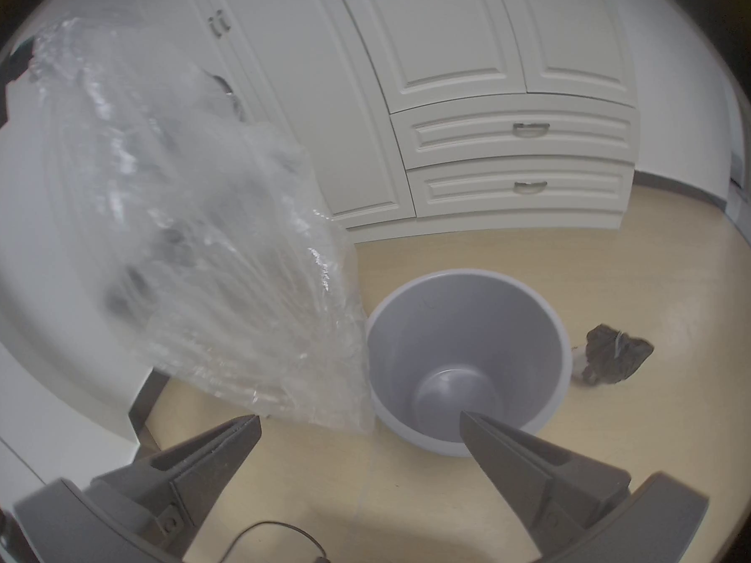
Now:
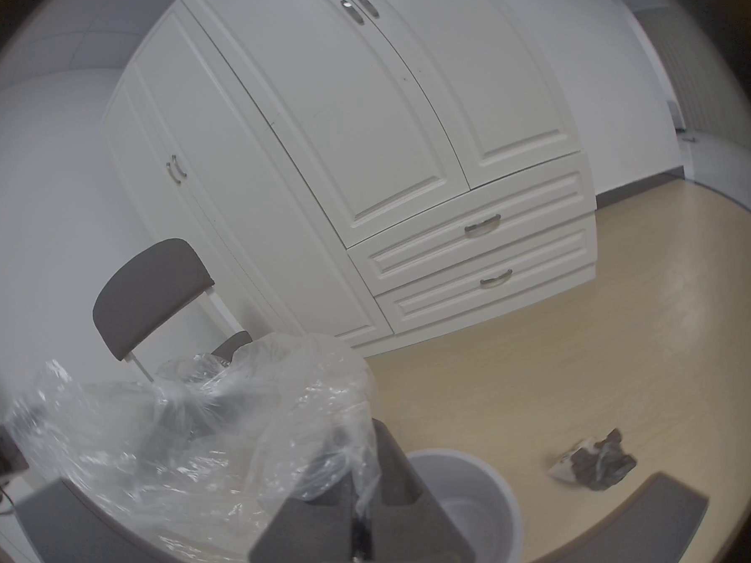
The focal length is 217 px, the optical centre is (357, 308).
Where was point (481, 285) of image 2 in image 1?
[514, 187]
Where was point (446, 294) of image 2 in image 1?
[479, 186]
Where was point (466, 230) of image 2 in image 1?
[514, 126]
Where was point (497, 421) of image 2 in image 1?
hidden
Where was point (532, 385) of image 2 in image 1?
[544, 287]
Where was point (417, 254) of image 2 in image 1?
[461, 135]
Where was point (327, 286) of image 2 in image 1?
[359, 151]
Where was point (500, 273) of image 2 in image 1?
[536, 181]
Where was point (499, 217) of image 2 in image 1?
[548, 126]
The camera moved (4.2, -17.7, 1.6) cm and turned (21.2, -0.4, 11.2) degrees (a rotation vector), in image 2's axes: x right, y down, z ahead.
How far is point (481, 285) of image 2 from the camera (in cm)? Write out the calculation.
Match in image 1: (514, 187)
Lens distortion: too large to triangulate
Depth ≈ 64.4 cm
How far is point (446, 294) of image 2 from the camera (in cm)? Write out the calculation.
Match in image 1: (479, 186)
Lens distortion: too large to triangulate
Depth ≈ 68.5 cm
